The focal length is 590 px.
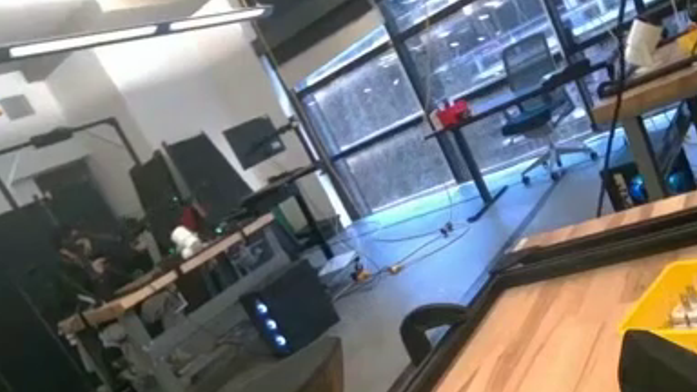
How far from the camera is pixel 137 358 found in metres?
3.44

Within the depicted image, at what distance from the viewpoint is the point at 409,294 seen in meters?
3.72

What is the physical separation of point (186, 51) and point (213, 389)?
273.8cm

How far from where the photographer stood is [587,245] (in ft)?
2.45

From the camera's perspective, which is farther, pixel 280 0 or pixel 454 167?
pixel 280 0

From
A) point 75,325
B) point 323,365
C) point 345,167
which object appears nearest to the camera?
point 323,365

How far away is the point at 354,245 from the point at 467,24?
6.692ft

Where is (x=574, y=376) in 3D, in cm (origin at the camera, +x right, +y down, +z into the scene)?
(20.5, 16.3, 49.9)

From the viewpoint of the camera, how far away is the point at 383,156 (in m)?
5.18

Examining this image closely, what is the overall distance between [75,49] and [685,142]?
3.76 meters

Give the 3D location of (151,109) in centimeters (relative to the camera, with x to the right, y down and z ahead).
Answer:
(-145.4, -63.3, 475.5)

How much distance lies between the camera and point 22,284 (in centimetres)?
388.8

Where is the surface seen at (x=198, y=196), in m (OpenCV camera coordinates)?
(-0.976, 0.017, 4.112)

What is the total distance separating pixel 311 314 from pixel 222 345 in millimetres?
621

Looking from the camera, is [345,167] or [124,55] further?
[345,167]

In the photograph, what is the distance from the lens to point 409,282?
156.12 inches

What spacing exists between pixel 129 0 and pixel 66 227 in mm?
1762

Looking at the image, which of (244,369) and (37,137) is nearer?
(244,369)

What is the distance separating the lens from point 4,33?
13.690 ft

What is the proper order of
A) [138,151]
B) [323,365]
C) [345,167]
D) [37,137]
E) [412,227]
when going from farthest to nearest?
[345,167], [412,227], [138,151], [37,137], [323,365]

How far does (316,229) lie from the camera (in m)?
5.13

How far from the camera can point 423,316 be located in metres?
0.73

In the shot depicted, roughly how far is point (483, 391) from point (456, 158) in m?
4.41
